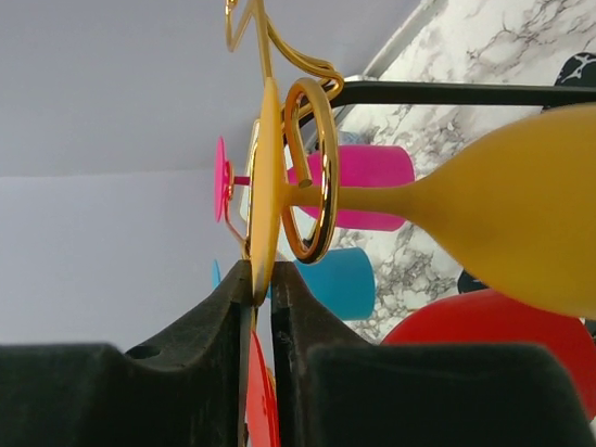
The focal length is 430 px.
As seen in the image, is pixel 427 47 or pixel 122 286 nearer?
pixel 427 47

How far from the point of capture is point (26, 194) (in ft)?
3.058

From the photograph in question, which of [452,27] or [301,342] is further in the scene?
[452,27]

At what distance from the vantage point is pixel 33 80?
0.617m

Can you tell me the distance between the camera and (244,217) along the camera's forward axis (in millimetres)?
1049

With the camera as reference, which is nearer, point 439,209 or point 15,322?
point 439,209

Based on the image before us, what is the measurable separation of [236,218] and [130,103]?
1.354 feet

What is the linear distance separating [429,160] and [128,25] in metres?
0.425

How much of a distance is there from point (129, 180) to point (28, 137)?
0.263 meters

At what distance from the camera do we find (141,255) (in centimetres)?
97.3

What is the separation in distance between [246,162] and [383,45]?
510 millimetres

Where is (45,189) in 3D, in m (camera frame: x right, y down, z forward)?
(-0.577, -0.078, 0.946)

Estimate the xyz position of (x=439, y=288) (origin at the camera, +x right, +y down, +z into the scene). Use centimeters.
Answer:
(17.7, 8.1, 54.5)

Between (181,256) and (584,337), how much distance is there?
88.6 centimetres

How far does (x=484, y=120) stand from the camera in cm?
45.6

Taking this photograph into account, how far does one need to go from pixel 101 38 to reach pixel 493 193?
58.1cm

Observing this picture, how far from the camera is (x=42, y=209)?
0.934 m

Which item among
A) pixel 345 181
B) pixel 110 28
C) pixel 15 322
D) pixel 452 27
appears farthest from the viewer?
pixel 15 322

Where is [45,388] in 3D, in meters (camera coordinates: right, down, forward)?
(-0.019, 0.013, 0.032)

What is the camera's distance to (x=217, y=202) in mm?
365

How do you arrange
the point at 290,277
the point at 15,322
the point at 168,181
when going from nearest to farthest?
the point at 290,277, the point at 15,322, the point at 168,181

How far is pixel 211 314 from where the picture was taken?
0.094 meters

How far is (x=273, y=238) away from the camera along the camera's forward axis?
128 mm
